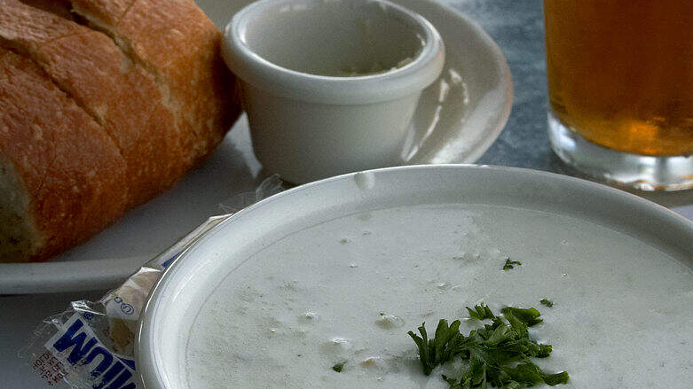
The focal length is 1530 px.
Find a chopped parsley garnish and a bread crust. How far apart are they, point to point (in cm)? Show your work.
Chopped parsley garnish: at (490, 352), depth ≈ 31.4 cm
Bread crust: at (158, 39), depth ≈ 44.8 cm
Gap across the image ≈ 12.5 cm
Depth gap = 44.8 - 31.4 = 13.4 cm
Straight-line distance = sqrt(gap across the image^2 + depth gap^2) = sqrt(12.5^2 + 13.4^2) = 18.3 cm
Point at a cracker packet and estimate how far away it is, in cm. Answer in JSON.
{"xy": [111, 365], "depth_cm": 32.7}
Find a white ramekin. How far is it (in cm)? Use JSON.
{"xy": [330, 80], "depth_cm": 44.3}
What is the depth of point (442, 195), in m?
0.374
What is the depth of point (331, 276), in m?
0.346
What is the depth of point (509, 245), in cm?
35.9
